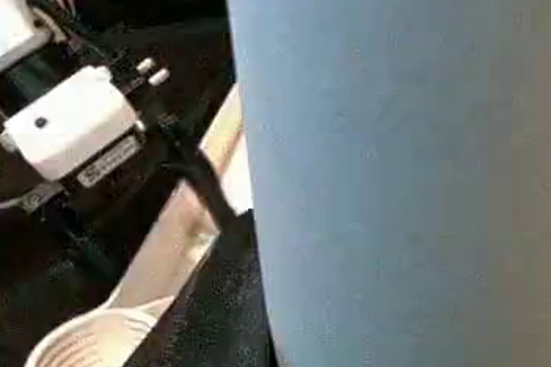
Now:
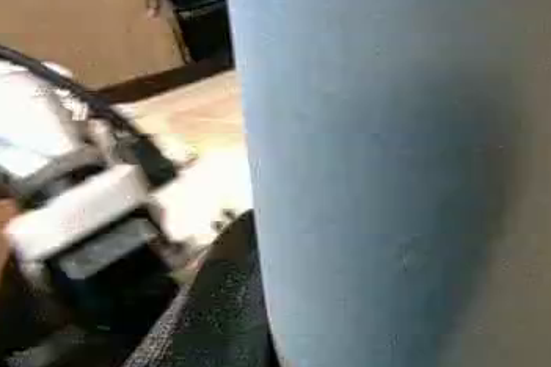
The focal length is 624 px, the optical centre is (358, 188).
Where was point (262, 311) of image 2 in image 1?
on the gripper
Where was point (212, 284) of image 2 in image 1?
on the gripper
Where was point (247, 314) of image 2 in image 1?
on the gripper
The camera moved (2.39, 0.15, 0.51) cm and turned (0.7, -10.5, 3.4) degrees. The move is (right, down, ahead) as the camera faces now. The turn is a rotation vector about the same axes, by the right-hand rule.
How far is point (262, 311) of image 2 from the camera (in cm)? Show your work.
Match in image 1: it moves with the camera, so can't triangulate
Depth by eye: about 7.3 cm
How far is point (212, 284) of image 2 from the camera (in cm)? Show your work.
Match in image 1: it moves with the camera, so can't triangulate
Depth by eye: about 7.5 cm
